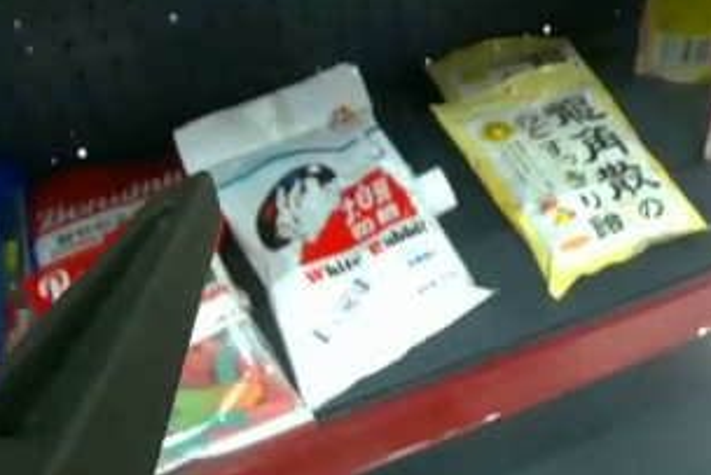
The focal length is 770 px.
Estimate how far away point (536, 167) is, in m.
0.558
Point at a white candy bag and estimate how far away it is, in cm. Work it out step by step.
Pixel: (347, 246)
Edges: (253, 265), (410, 173)
Size in pixels = sqrt((410 - 253)^2 + (265 - 173)^2) = 182 px
Physical size ≈ 12.3 cm
Distance = focal length * physical size / size in pixels = 770 * 12.3 / 182 = 52.0 cm
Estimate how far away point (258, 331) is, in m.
0.464
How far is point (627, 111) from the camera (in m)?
0.639
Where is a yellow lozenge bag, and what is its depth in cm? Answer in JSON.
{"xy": [585, 193], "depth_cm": 54.7}
